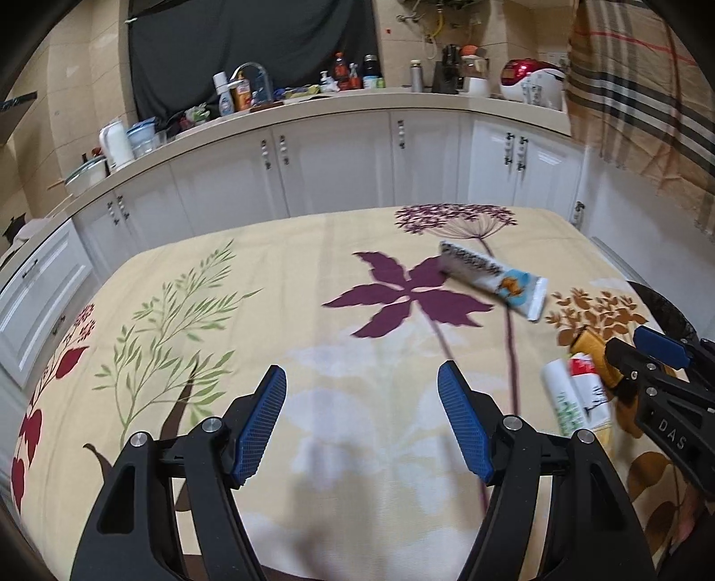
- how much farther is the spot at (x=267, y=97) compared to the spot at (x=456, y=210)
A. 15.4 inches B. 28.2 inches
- B. 28.2 inches
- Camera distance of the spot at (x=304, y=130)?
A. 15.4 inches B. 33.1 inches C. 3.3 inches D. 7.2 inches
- B. 33.1 inches
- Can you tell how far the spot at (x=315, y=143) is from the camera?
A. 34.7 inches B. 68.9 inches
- A. 34.7 inches
